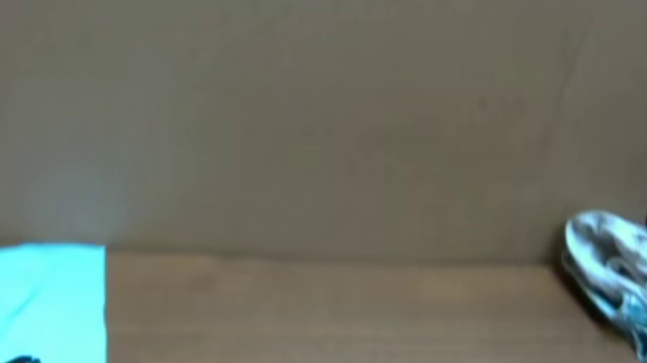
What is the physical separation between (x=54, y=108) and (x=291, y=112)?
287mm

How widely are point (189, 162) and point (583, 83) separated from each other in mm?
500

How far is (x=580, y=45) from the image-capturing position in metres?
0.634

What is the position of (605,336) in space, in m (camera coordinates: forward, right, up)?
(0.651, 0.349, -0.192)

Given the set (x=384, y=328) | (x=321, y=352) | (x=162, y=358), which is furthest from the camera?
(x=384, y=328)

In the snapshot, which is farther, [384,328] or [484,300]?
[484,300]

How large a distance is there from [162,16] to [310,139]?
22.4cm

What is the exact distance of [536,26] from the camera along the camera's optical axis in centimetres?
61.6

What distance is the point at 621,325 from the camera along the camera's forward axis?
0.646 meters

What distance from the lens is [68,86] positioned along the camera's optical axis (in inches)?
24.10

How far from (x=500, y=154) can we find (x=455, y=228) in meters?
0.124

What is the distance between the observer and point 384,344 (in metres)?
0.598

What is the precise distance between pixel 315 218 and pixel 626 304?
15.62 inches

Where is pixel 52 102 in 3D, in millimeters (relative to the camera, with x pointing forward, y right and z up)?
(620, -326, 95)

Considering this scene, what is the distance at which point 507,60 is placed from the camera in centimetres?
63.4

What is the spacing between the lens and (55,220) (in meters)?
0.700

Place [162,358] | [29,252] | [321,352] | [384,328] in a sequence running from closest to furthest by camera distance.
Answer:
[162,358] < [321,352] < [384,328] < [29,252]

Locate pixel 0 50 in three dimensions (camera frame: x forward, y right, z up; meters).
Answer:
(0.588, -0.369, 0.150)

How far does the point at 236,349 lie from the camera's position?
1.855 ft

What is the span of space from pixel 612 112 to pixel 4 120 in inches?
29.95

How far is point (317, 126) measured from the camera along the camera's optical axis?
656 millimetres

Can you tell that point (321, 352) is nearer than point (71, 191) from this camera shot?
Yes
